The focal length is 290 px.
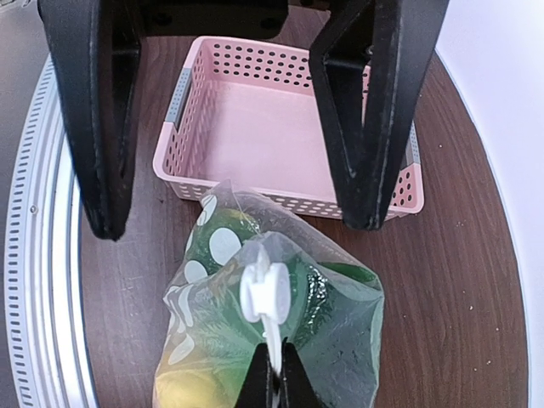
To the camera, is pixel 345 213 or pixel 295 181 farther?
pixel 295 181

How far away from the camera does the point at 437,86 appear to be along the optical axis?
506 millimetres

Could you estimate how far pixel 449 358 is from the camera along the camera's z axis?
0.331m

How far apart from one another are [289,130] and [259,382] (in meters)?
0.361

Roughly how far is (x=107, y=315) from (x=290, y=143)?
0.323m

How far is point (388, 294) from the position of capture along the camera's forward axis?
0.348 metres

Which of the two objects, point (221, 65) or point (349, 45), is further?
point (221, 65)

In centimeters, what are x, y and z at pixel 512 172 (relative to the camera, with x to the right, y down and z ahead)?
(46.9, -5.9, 43.5)

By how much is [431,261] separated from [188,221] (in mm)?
340

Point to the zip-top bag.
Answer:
[340,314]

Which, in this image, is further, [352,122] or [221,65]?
[221,65]

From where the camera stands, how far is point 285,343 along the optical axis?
0.087 meters

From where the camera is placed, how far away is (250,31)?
0.094m

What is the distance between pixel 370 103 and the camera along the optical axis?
6.2cm

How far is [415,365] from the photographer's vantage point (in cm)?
32.1

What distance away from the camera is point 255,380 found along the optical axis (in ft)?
0.225

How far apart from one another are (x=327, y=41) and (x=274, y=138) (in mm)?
301

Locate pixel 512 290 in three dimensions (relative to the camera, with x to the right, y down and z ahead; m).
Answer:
(0.435, 0.162, 0.388)
